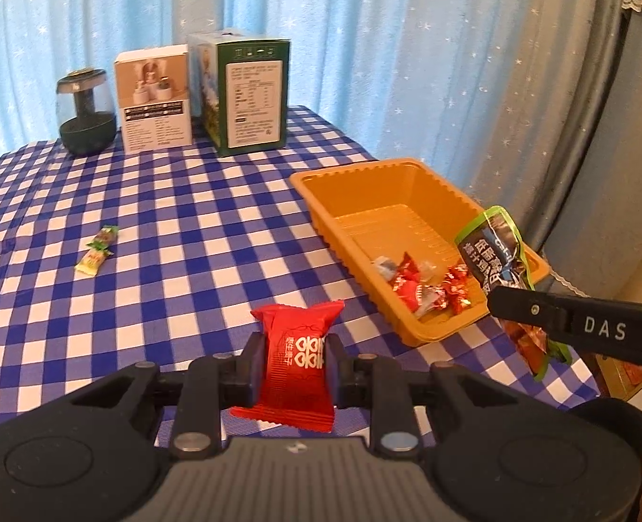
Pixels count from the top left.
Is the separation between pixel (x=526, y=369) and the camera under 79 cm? Yes.
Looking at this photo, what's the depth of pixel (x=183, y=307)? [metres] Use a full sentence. Relative to the camera, pixel (x=183, y=307) sits at a depth of 0.342 m.
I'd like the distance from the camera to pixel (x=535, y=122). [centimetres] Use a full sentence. In this image, the depth of pixel (x=535, y=122) is roughly 98.0 cm.
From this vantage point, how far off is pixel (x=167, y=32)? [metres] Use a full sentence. The range from the camera to pixel (x=167, y=32) is 0.711 m.
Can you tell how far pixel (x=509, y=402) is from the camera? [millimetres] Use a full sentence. The estimated depth of pixel (x=509, y=402) from the camera is 74 mm.
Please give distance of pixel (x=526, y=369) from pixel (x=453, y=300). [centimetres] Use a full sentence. The straight-line distance between pixel (x=526, y=369) and pixel (x=453, y=300) is 11.6 cm.
